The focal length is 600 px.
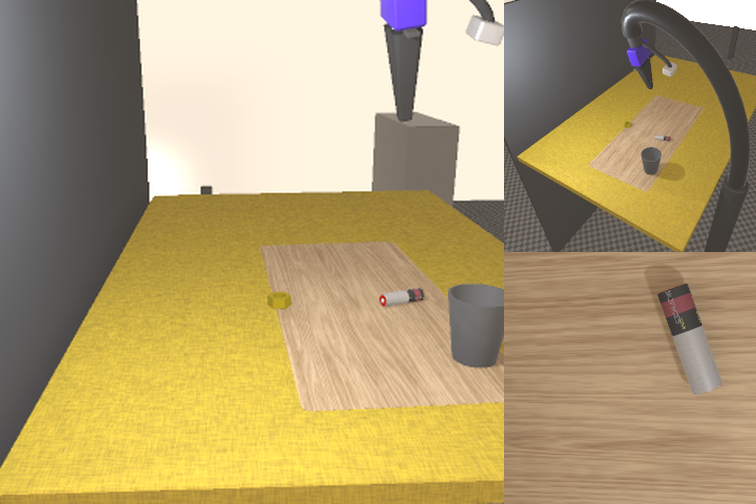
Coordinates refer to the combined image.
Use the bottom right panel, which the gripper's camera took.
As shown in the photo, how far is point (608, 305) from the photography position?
1.371 ft

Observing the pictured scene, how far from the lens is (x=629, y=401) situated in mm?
427

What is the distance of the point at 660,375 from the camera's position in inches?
16.38

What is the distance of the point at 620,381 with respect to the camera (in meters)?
0.43

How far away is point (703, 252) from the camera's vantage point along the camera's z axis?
1.280 feet

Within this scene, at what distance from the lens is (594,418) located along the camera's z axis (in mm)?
439

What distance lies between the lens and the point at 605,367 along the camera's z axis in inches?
16.85
